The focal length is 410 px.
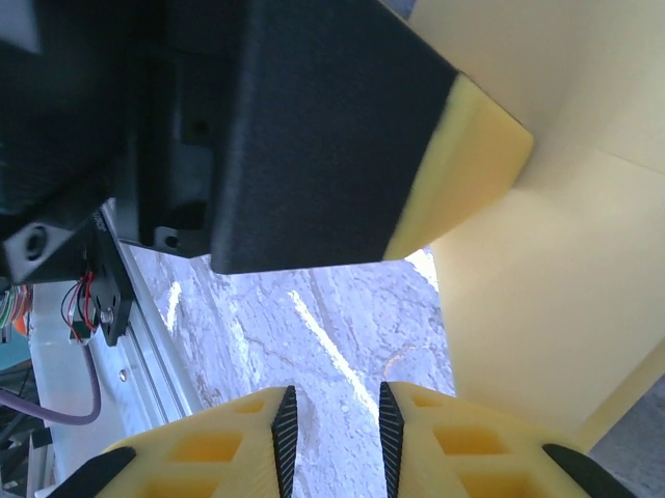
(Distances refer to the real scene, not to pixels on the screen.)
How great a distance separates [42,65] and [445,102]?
0.05 metres

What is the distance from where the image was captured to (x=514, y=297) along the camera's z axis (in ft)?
0.32

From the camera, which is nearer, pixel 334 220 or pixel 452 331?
pixel 334 220

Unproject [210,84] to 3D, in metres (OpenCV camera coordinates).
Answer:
(-0.020, -0.027, 0.067)

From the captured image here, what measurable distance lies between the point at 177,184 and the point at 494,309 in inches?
3.16

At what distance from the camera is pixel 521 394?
0.10 meters

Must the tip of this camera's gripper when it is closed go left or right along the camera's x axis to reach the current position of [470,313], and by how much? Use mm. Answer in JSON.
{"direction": "right", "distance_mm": 35}

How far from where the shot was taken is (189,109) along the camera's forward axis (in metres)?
0.07

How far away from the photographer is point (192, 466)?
58mm

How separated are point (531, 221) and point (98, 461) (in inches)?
3.80

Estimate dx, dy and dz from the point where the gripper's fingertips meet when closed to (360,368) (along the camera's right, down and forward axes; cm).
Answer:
(0.8, 0.6, 4.6)

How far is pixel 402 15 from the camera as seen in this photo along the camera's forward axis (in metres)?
0.12

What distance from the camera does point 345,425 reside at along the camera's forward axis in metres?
0.15

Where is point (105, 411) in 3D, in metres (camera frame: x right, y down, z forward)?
(-0.228, 0.162, 0.401)

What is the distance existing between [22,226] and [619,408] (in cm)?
11.6

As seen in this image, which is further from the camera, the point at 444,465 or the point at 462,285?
the point at 462,285

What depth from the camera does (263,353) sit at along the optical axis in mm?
183

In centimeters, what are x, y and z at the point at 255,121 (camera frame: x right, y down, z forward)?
(-1.2, -1.9, 6.1)

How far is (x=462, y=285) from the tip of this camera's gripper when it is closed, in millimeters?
45

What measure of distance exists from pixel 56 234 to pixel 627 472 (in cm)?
12.1

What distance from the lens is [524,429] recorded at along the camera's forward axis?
67 mm

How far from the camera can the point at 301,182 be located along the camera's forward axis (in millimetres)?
68

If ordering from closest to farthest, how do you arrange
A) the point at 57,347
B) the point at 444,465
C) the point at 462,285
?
the point at 444,465 → the point at 462,285 → the point at 57,347

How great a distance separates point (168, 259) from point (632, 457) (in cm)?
24.4

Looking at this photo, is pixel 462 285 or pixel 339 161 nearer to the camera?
pixel 339 161

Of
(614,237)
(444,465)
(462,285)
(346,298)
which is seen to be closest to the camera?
(444,465)

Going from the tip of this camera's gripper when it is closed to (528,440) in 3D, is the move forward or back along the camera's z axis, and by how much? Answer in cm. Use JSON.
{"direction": "back", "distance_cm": 3.0}
